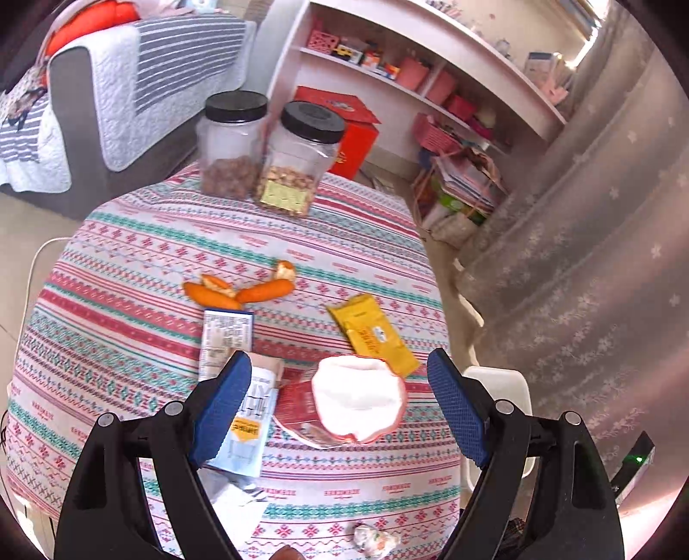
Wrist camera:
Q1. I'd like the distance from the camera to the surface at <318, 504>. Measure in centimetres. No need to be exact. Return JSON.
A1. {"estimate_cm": 21}

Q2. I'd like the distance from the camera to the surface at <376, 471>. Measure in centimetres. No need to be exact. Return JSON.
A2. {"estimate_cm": 25}

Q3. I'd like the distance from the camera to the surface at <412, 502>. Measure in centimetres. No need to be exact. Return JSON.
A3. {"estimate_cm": 23}

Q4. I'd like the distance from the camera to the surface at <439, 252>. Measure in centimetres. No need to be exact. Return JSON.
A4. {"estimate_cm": 100}

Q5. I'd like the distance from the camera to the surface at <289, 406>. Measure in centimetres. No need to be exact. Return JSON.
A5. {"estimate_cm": 21}

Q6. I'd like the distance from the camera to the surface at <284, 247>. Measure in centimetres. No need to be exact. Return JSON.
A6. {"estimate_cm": 37}

